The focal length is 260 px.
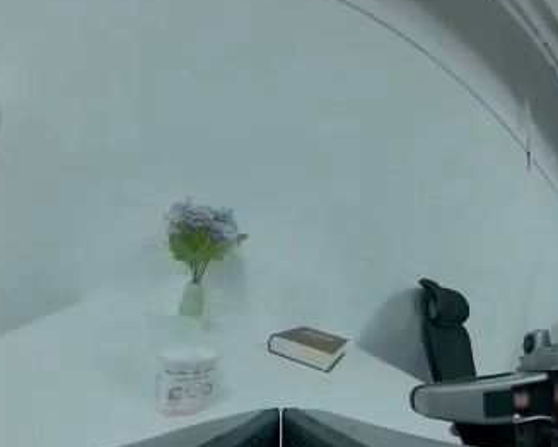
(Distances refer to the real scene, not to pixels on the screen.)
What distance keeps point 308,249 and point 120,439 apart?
2.353ft

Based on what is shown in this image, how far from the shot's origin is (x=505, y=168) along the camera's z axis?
1.318 m

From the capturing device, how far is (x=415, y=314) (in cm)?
94.7

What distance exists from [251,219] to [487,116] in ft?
5.127

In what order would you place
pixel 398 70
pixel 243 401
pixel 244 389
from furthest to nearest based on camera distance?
pixel 398 70 → pixel 244 389 → pixel 243 401

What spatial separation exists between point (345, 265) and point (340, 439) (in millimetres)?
835

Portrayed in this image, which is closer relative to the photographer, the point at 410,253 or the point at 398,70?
the point at 410,253

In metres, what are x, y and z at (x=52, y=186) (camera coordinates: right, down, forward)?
(-0.659, -0.142, 0.632)

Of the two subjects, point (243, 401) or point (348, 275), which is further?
point (348, 275)

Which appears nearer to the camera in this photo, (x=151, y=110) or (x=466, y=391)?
(x=466, y=391)

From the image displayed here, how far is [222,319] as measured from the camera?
2.358ft

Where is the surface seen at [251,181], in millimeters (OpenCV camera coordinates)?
(-83, -130, 804)

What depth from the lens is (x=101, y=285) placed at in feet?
2.086

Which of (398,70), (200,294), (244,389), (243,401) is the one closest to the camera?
(243,401)

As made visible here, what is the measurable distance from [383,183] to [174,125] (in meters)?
0.742

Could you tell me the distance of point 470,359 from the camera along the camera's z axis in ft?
2.813

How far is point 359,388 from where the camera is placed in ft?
1.477

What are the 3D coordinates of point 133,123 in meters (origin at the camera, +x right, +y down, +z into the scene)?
(-0.428, -0.315, 0.725)

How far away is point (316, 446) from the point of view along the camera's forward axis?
2.48 inches

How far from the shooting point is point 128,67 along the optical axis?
0.740 metres

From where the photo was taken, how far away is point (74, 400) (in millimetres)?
204

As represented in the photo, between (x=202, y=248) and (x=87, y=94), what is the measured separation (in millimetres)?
648

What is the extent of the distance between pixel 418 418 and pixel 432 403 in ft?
0.996
